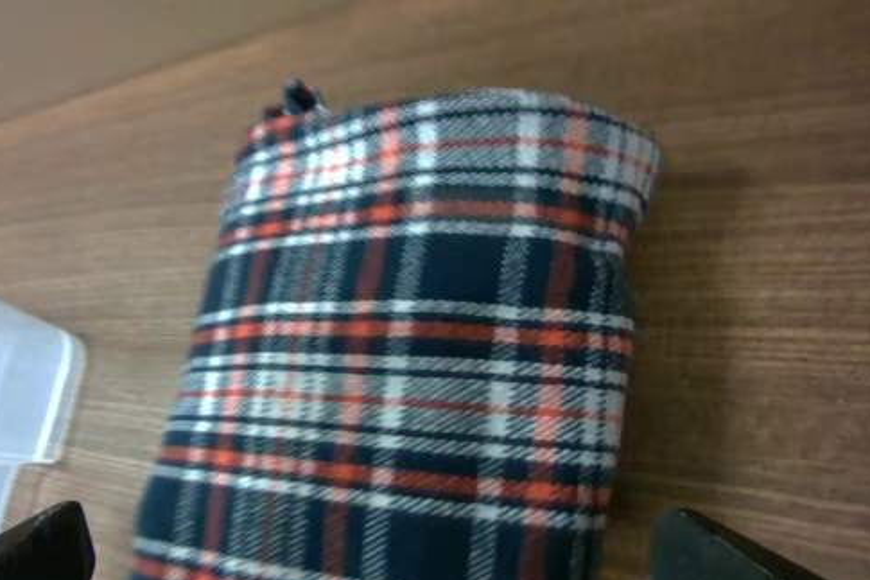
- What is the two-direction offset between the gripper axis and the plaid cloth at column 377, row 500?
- 2 mm to the left, 33 mm down.
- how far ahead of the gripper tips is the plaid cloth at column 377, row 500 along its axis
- Approximately 45 mm.
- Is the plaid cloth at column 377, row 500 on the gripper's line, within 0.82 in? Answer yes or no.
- No.
